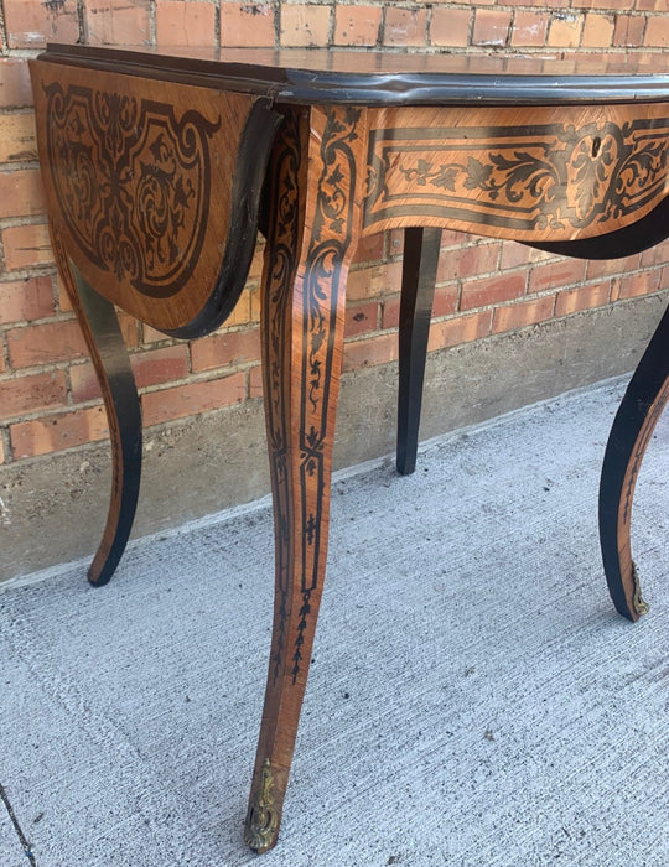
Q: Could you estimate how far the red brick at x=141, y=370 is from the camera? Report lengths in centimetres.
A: Estimated at 194.6 centimetres.
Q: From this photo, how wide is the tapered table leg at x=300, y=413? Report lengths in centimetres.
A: My estimate is 6.5 centimetres.
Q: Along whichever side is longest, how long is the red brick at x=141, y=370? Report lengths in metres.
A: Maybe 0.187 metres.
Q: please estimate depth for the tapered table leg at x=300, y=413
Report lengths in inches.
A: Maybe 51.6 inches.
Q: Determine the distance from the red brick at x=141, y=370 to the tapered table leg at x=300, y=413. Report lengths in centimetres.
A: Just about 69.3 centimetres.
